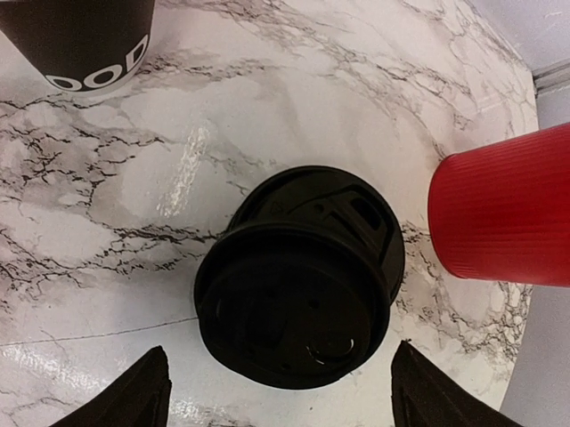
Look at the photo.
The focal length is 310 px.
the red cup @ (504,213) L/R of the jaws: right
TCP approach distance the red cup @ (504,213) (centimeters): 7
